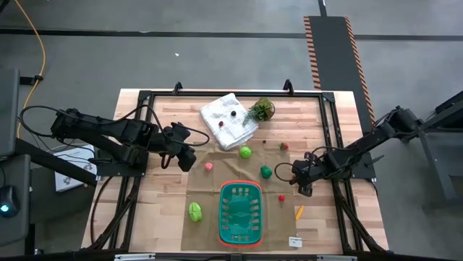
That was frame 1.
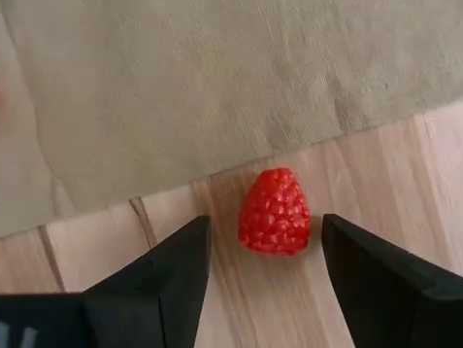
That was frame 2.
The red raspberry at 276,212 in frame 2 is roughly 22 millimetres across.
